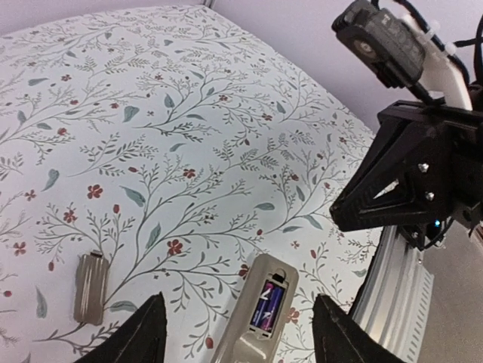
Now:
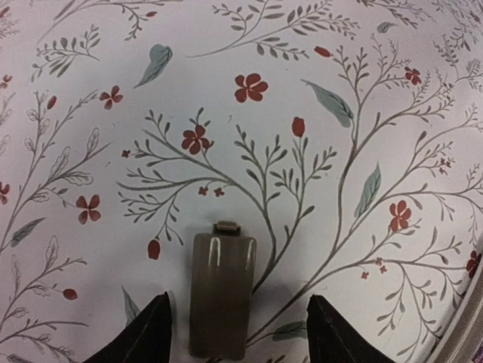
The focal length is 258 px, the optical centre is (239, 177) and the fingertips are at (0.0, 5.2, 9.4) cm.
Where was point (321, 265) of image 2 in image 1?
[130, 271]
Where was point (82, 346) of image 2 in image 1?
[14, 324]
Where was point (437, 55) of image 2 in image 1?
[213, 156]
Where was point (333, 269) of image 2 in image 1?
[136, 274]
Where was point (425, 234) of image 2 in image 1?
[195, 256]
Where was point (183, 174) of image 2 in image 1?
[64, 231]
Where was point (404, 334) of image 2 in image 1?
[195, 313]
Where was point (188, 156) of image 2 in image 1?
[66, 223]
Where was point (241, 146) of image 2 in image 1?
[89, 218]
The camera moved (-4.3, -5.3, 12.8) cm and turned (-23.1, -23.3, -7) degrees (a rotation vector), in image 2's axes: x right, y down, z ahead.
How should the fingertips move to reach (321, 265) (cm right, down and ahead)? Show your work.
Match in image 1: (130, 271)
Lens distortion: large, but it has little effect on this depth
Corrected for the turn = (130, 271) rotated by (23.1, 23.3, 7) degrees = (241, 153)
Disparity in y = 153 - 265 = -112 px
Pixels from centre = 153 - 177 = -24 px
Depth = (focal length × move down - pixels from centre × move ahead) / disparity = (258 × (-5.3) - (-24) × 12.8) / (-112) = (-1367.4 - (-307.2)) / (-112) = -1060.2 / (-112) = 9.5 cm
Right of the camera ≈ 3.3 cm
Down from the camera ≈ 3.4 cm
Offset = (right, down, depth) - fingertips = (3.3, 3.4, 9.5) - (0.0, 5.2, 9.4) = (3.3, -1.8, 0.1) cm
If I closed now, would that point be between the fingertips? maybe
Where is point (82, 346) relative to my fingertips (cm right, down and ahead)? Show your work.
Match in image 1: (14, 324)
Lens distortion: too large to triangulate
Estimated depth ≈ 8.9 cm
Right of the camera ≈ -7.4 cm
Down from the camera ≈ 8.0 cm
Offset = (right, down, depth) - fingertips = (-7.4, 8.0, 8.9) - (0.0, 5.2, 9.4) = (-7.4, 2.8, -0.5) cm
If I closed now, would that point be between the fingertips? no
